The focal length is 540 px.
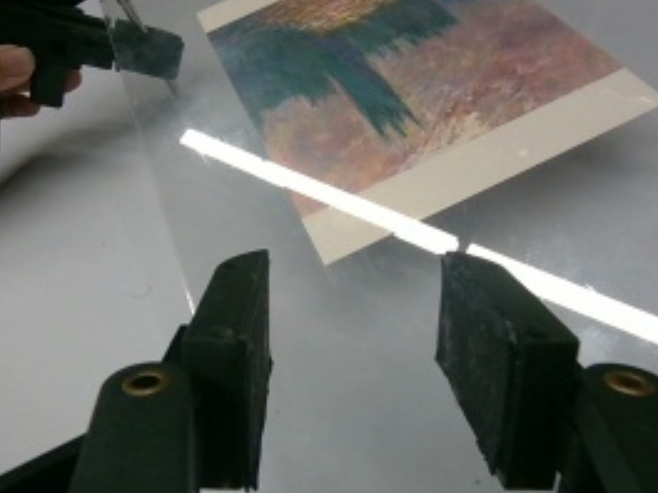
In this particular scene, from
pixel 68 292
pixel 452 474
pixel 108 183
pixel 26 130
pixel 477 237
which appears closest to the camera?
pixel 452 474

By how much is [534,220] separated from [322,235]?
0.271ft

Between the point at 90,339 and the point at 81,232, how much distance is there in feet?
0.273

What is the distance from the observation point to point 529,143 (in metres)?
0.233

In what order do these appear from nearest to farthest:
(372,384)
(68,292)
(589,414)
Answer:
1. (589,414)
2. (372,384)
3. (68,292)

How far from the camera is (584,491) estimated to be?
2.75 inches

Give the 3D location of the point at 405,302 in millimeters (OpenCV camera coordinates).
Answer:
(27, 20, 194)

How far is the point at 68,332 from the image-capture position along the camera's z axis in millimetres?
233

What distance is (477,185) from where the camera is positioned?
224 millimetres

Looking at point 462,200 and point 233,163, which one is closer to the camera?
point 462,200

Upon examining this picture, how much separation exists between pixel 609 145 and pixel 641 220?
0.140 feet

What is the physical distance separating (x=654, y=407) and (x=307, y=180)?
0.652 ft

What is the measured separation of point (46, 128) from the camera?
0.406m

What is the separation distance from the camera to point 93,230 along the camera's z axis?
28.6 cm

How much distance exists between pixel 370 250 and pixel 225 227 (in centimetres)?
7.4

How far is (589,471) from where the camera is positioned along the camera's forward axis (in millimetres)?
69

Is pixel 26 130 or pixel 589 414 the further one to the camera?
pixel 26 130

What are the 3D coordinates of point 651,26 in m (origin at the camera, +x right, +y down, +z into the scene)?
(0.154, -0.105, 0.265)

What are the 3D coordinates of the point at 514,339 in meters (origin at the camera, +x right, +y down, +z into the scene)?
(0.025, 0.013, 0.074)

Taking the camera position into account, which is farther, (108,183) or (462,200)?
(108,183)

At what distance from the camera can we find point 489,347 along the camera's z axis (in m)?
0.081

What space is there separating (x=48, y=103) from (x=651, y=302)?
1.032 feet

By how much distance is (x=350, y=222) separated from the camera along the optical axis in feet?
0.747
